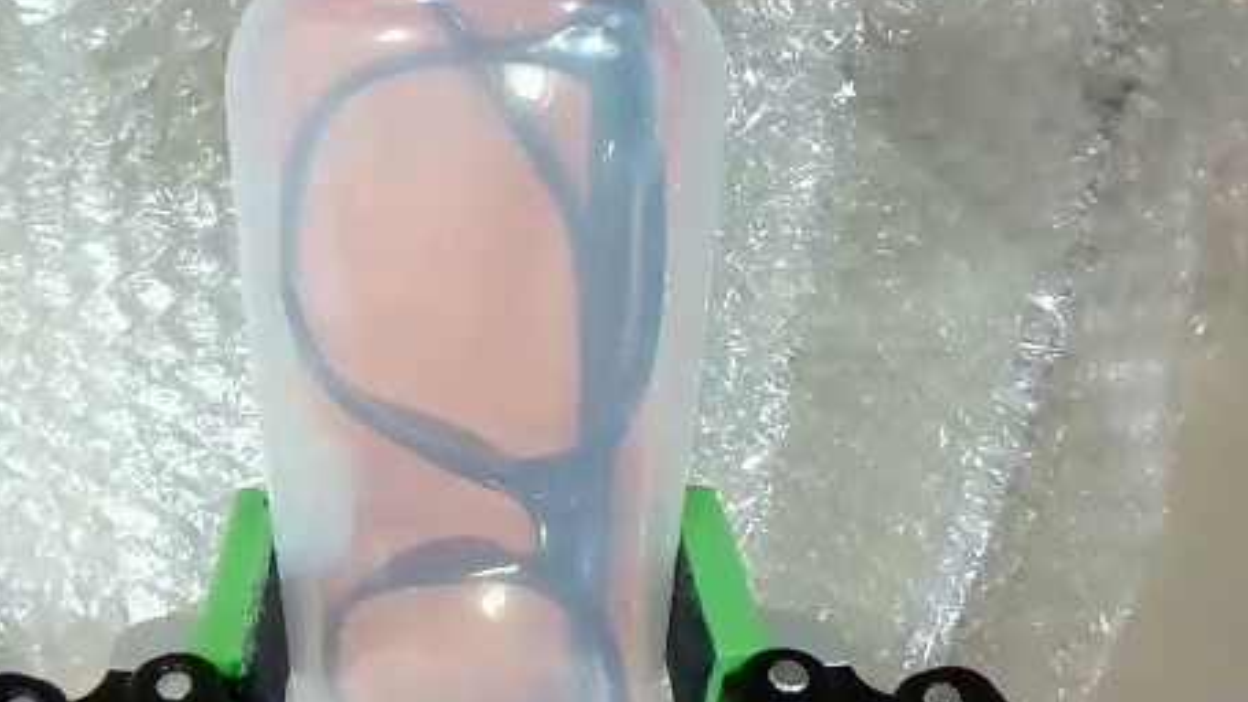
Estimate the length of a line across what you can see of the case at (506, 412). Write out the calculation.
True span ~ 5.7 cm
Endpoints: (261, 412), (692, 412)
Apparent span = 692 - 261 = 431 px
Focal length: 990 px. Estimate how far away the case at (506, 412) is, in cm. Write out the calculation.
Distance from the camera = focal length * true span / apparent span = 990 * 5.7 / 431 = 13.1 cm
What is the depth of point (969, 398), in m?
0.171
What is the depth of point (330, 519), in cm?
12.8
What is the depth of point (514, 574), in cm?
13.2
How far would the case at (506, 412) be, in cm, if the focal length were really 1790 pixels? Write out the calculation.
Distance from the camera = focal length * true span / apparent span = 1790 * 5.7 / 431 = 23.7 cm
